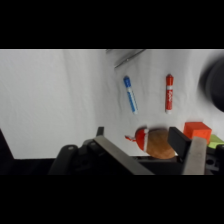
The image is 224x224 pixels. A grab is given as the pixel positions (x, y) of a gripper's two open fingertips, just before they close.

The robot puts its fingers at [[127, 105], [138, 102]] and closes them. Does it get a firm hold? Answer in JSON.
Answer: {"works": true}

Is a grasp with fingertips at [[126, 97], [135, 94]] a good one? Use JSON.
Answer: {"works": true}

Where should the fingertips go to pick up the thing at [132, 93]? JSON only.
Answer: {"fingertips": [[125, 98], [137, 94]]}

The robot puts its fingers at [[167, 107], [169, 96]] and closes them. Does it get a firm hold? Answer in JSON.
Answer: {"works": false, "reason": "too_narrow"}

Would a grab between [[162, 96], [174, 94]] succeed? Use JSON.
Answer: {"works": true}

